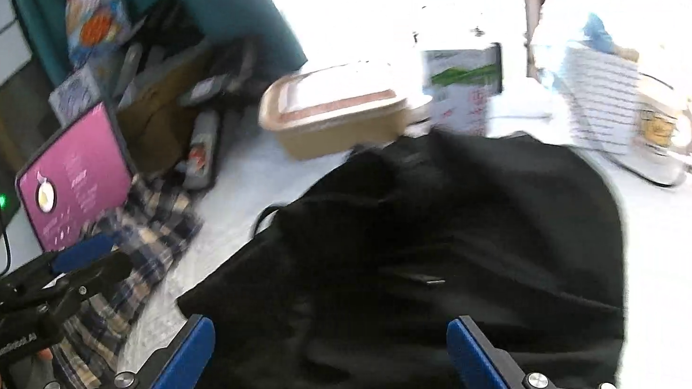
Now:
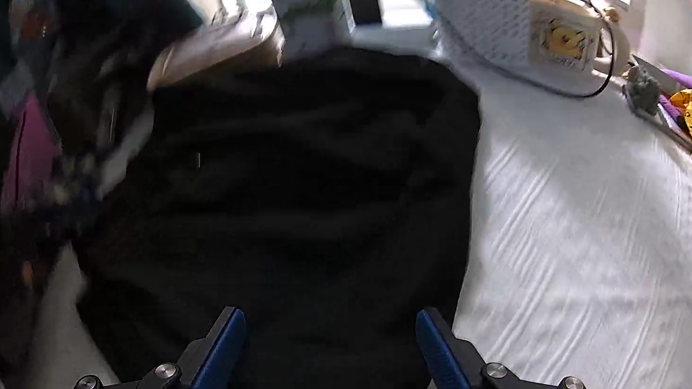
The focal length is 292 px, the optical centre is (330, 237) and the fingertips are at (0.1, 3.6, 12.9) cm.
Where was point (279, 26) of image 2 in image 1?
[428, 88]
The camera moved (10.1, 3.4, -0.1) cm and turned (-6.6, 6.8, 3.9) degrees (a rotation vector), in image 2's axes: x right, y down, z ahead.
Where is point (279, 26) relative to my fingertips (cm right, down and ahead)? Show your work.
In image 1: (428, 88)
Lens distortion: too large to triangulate
Depth ≈ 22.2 cm
Right of the camera ≈ -4.8 cm
Down from the camera ≈ -20.2 cm
Offset = (right, down, depth) - fingertips = (-4.8, -20.2, 22.2) - (0.1, 3.6, 12.9) = (-4.9, -23.8, 9.3) cm
Would closing now pinch that exact spot? no
